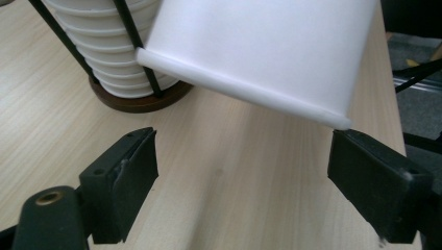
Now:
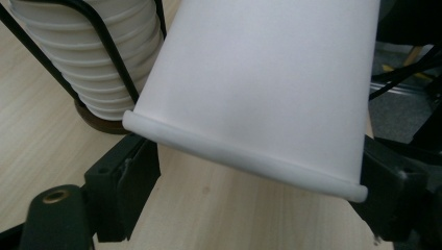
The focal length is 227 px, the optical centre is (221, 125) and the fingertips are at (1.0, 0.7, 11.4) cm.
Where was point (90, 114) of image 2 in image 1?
[103, 91]
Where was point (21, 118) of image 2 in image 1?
[37, 93]
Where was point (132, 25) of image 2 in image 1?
out of view
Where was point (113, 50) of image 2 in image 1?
[127, 16]
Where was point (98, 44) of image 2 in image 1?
[113, 10]
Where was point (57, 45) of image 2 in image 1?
[70, 10]
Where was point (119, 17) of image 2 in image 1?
out of view
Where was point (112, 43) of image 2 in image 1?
[126, 9]
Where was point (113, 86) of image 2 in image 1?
[127, 60]
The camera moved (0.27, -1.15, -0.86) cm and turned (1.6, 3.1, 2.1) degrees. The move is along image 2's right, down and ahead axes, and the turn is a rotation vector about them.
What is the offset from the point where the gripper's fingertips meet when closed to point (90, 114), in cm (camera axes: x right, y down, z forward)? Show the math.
In image 1: (103, 91)
Lens distortion: small
Corrected for the turn = (103, 91) rotated by (-1.6, -3.1, -2.1) degrees = (86, 101)
Parallax in y = 101 − 114 = -13 px
Pixels from centre = 101 − 125 = -24 px
Depth = (focal length × move down − pixels from centre × move ahead) ÷ parallax = (227 × (-1.15) − (-24) × (-0.86)) ÷ (-13) = (-261.05 − 20.64) ÷ (-13) = -281.69 ÷ (-13) = 21.7 cm
Right of the camera = (x − centre x) × depth ÷ focal length = (90 − 221) × 21.7 ÷ 227 = -12.5 cm
Down from the camera = (y − centre y) × depth ÷ focal length = (114 − 125) × 21.7 ÷ 227 = -1.1 cm
From the fingertips = (right, down, depth) − fingertips = (-12.5, -1.1, 21.7) − (1.0, 0.7, 11.4) = (-13.5, -1.8, 10.3) cm
Between the fingers? no
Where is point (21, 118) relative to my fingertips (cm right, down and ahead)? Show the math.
In image 1: (37, 93)
Lens distortion: small
Corrected for the turn = (37, 93) rotated by (-1.6, -3.1, -2.1) degrees = (15, 105)
Parallax in y = 105 − 118 = -13 px
Pixels from centre = 105 − 125 = -20 px
Depth = (focal length × move down − pixels from centre × move ahead) ÷ parallax = (227 × (-1.15) − (-20) × (-0.86)) ÷ (-13) = (-261.05 − 17.2) ÷ (-13) = -278.25 ÷ (-13) = 21.4 cm
Right of the camera ≈ -19.1 cm
Down from the camera ≈ -0.7 cm
From the fingertips = (right, down, depth) − fingertips = (-19.1, -0.7, 21.4) − (1.0, 0.7, 11.4) = (-20.1, -1.4, 10.0) cm
Between the fingers? no
